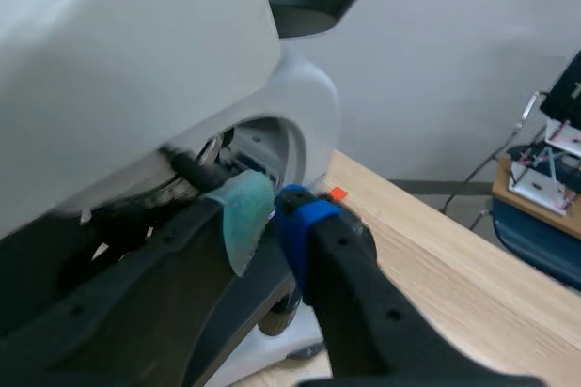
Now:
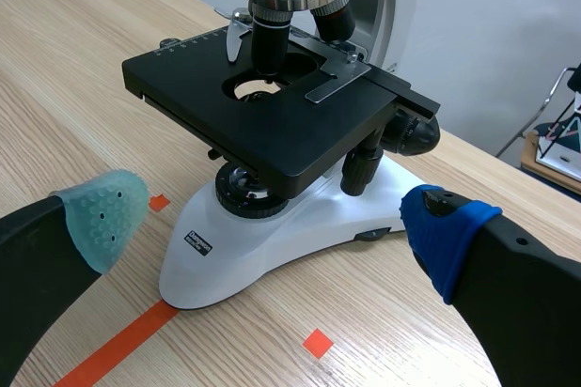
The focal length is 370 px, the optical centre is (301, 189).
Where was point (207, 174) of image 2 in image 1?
hidden
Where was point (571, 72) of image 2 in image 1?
[543, 97]
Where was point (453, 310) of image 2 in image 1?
out of view
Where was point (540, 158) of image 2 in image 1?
[512, 186]
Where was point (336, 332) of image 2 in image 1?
out of view
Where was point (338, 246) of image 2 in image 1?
[270, 362]
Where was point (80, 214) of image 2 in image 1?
on the gripper
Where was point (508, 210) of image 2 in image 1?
[468, 294]
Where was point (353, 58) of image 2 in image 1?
hidden
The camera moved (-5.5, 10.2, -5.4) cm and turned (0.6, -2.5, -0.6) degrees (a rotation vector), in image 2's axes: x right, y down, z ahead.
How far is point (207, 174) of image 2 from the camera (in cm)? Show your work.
In image 1: hidden, so can't triangulate
Estimated depth ≈ 42.6 cm
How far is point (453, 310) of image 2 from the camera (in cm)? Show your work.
In image 1: out of view, so can't triangulate
Estimated depth ≈ 35.8 cm
